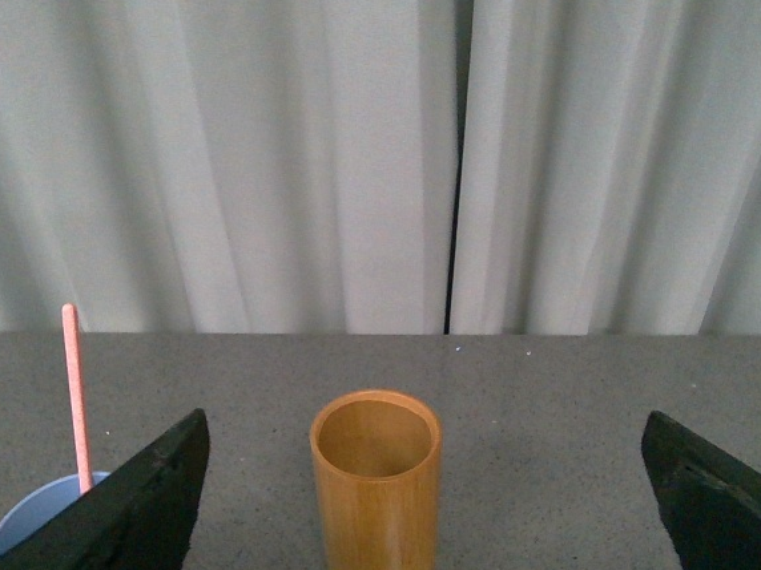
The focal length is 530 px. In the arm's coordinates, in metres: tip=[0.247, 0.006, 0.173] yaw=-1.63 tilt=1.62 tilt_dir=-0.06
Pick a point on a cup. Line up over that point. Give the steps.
Cup: pixel (375, 439)
Spot straight below the gripper: below the image
Offset right in the image ≈ -0.012 m
Offset up in the image ≈ 0.208 m
Image right, in the arm's axes = (cos(yaw), sin(yaw)) = (cos(-1.63), sin(-1.63)) = (-0.059, -0.998)
Image up, in the arm's axes = (-sin(yaw), cos(yaw)) = (0.998, -0.059)
Move = offset right × image right + offset up × image up = -0.012 × (-0.059, -0.998) + 0.208 × (0.998, -0.059) = (0.208, 0.000) m
New position = tip + move = (0.247, 0.006) + (0.208, 0.000) = (0.455, 0.006) m
Length of the move = √(0.208² + 0.000²) = 0.208 m
Already lined up (within 0.02 m)? 0.208 ≥ 0.02, so no
